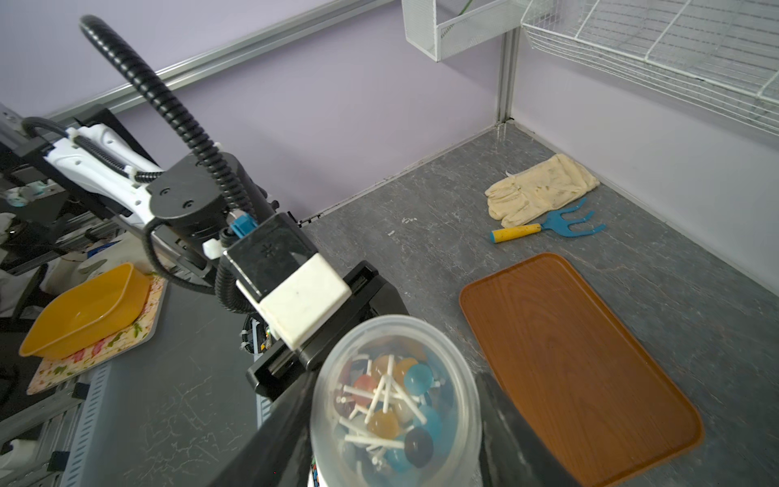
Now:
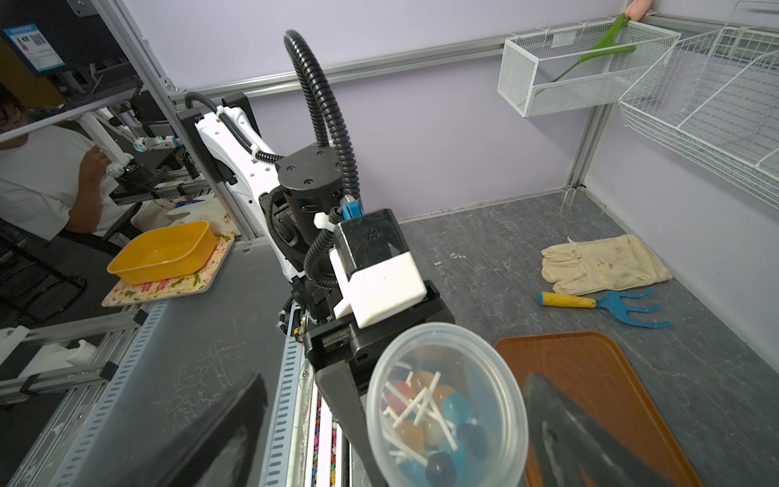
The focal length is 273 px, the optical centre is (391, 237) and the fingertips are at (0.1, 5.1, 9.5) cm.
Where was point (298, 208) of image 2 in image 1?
[187, 237]
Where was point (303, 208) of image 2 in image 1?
[193, 236]
